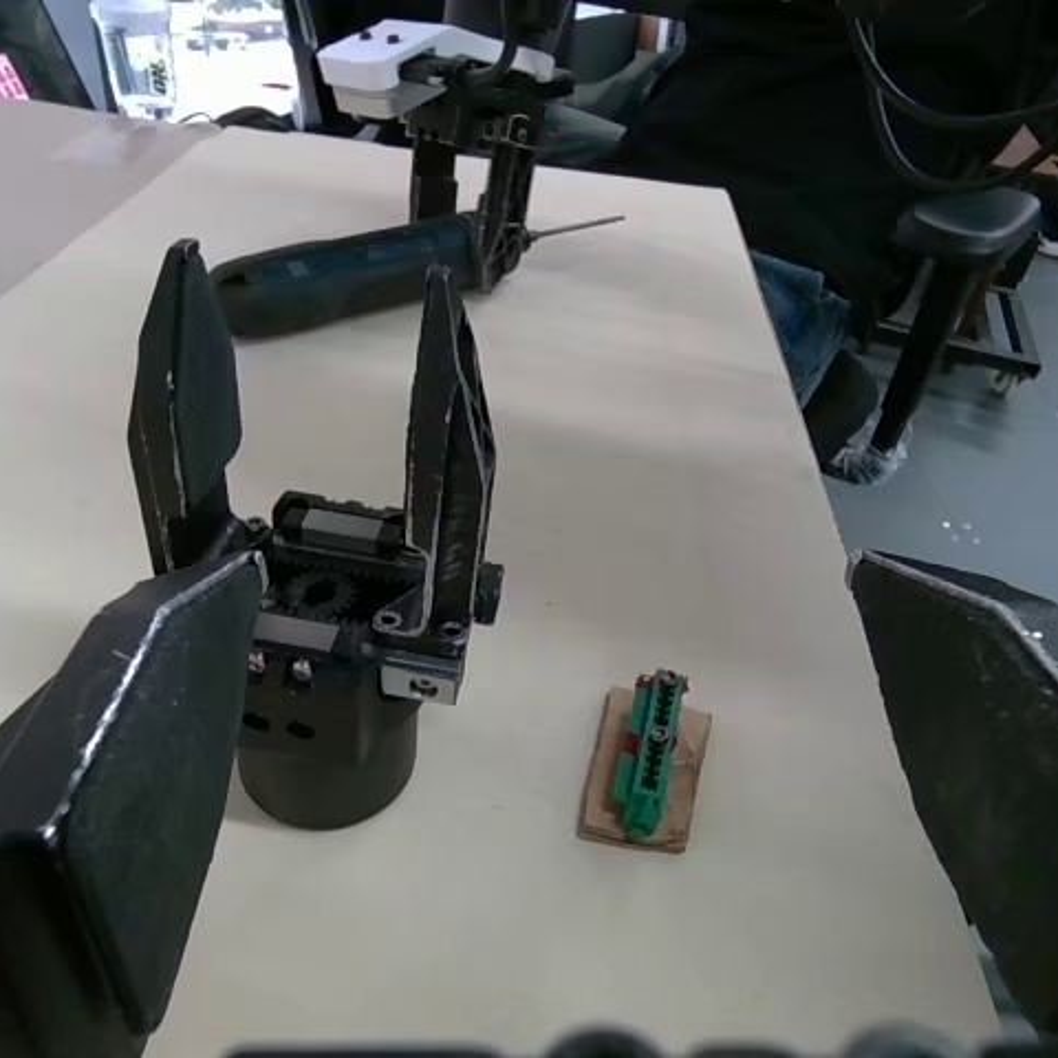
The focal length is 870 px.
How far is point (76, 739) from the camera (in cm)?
6.3
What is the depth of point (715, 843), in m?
0.222
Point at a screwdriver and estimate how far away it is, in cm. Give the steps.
Position in the image: (298, 287)
Endpoints: (341, 240), (359, 315)
Apparent size = √((359 − 341)² + (315 − 240)²) = 77 px
Actual size ≈ 3.5 cm
Depth = focal length × actual size ÷ apparent size = 870 × 3.5 ÷ 77 = 39.5 cm
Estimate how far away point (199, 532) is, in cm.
18.5
